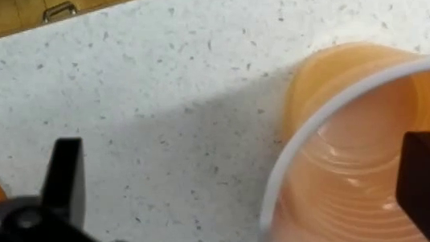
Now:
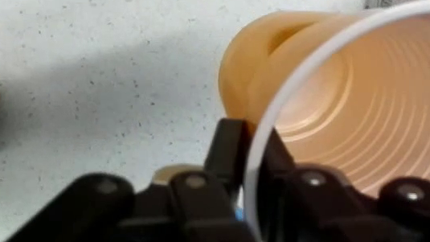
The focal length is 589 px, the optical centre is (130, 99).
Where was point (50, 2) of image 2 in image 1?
[84, 111]
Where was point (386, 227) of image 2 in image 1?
on the gripper
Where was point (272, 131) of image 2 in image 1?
moved
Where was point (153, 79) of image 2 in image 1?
[222, 220]
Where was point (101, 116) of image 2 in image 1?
out of view
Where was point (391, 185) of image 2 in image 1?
on the gripper
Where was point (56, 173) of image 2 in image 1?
out of view
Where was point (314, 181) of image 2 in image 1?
on the gripper
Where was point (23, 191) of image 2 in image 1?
out of view
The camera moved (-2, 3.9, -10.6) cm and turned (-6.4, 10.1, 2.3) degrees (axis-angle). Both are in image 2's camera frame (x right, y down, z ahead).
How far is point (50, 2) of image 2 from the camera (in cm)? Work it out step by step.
Same point in image 1: (84, 111)
Lens distortion: small
Without the rotation = (84, 111) rotated by (6.4, -10.1, -2.3) degrees = (-24, 48)
Parallax in x = -24 - 50 = -74 px
Pixels from centre = -24 - 130 = -154 px
Depth = (focal length * move right - pixels from centre * move ahead) / parallax = (589 * (-2) - (-154) * (-10.6)) / (-74) = (-1178 - 1632.4) / (-74) = -2810.4 / (-74) = 38.0 cm
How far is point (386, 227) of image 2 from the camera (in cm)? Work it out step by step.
Same point in image 1: it moves with the camera, so can't triangulate
Estimated depth: about 10.2 cm
